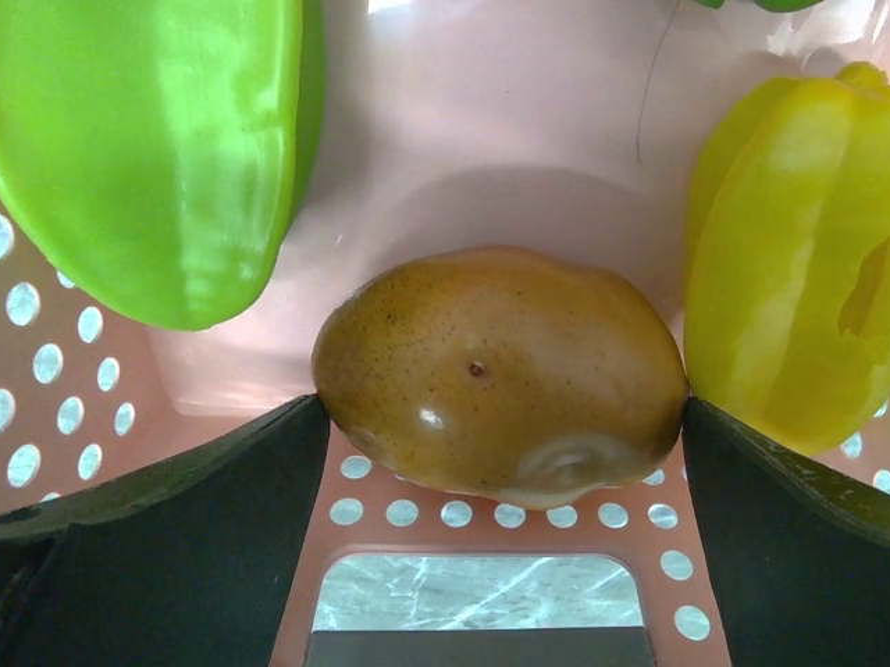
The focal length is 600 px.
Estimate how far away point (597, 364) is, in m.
0.127
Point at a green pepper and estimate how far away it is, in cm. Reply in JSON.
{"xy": [136, 139], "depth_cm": 9.7}
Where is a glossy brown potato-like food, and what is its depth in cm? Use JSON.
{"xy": [498, 375], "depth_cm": 12.3}
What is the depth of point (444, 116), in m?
0.140
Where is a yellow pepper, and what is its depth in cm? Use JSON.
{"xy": [818, 250], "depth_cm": 11.2}
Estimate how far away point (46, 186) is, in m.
0.094
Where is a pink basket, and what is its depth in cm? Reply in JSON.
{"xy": [498, 153], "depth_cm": 14.6}
